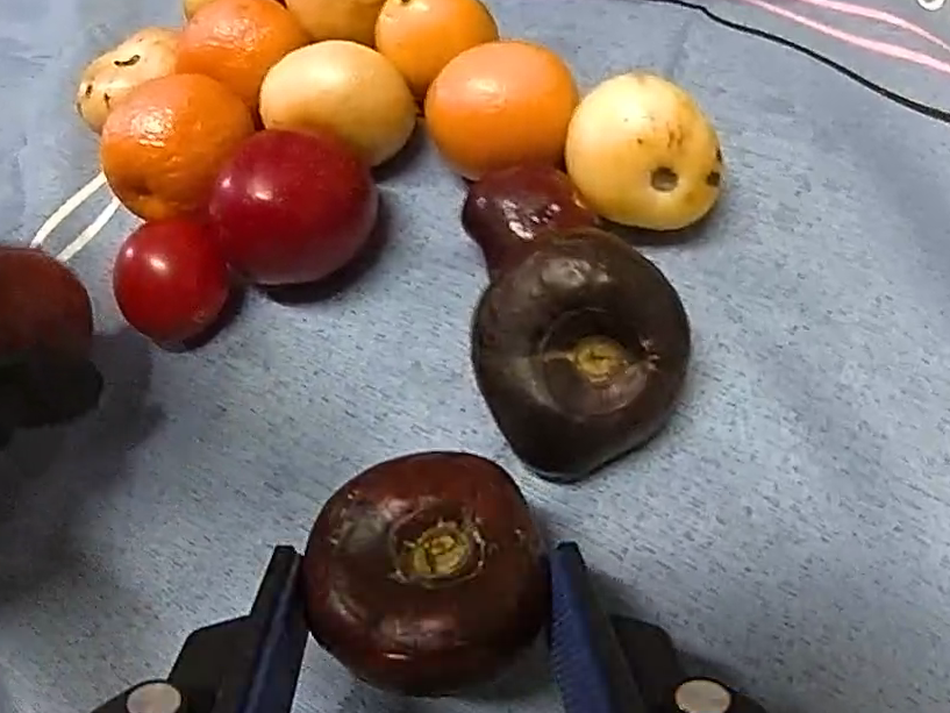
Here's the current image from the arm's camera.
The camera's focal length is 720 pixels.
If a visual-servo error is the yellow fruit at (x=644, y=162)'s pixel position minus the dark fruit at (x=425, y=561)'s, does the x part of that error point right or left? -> Right
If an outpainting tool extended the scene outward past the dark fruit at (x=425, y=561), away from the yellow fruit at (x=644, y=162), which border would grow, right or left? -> Left
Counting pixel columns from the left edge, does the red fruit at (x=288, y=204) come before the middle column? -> Yes
